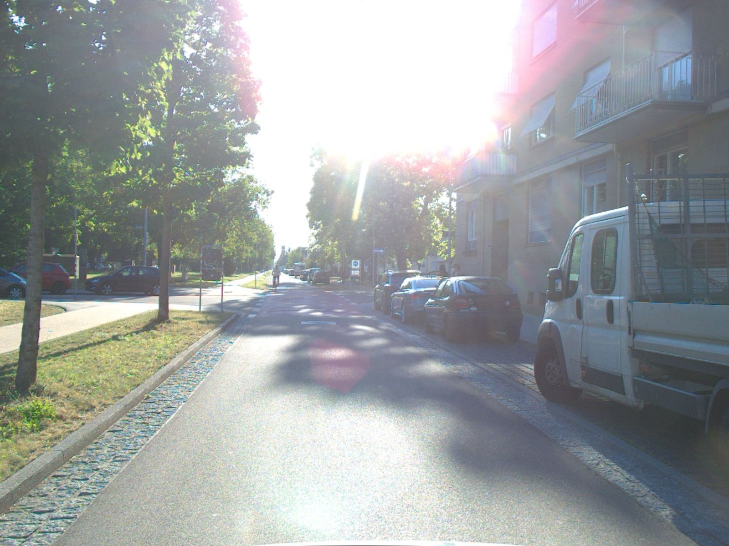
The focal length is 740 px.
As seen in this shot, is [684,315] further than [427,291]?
No

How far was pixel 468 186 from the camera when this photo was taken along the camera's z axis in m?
28.9

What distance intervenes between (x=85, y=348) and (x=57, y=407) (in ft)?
19.5

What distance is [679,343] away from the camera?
597 cm

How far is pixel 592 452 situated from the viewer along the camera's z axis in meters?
6.66

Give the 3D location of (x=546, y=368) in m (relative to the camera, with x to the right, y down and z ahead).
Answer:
(2.27, 1.14, 9.18)

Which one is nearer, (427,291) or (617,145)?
(617,145)

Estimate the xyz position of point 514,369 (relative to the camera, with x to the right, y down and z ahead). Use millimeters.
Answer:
(2373, 1464, 11677)

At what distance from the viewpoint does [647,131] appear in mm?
17185

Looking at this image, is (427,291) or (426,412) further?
(427,291)

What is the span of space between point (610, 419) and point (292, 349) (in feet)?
23.0

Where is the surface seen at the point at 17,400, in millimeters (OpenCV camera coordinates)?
(-3595, 1260, 7609)

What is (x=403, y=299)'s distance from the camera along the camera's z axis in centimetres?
2124

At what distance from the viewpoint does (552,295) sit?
865cm

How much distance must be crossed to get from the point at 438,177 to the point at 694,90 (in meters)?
40.3

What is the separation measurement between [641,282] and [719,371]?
1561 millimetres

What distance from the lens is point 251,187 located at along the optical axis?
7010 centimetres

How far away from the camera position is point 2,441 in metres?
6.22

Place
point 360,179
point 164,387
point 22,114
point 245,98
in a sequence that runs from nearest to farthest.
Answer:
1. point 22,114
2. point 164,387
3. point 245,98
4. point 360,179

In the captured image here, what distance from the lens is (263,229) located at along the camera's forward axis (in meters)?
70.7

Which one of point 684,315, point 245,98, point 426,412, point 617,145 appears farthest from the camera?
point 617,145

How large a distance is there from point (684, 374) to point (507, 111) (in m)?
23.3

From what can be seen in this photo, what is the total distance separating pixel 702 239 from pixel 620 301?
903 mm
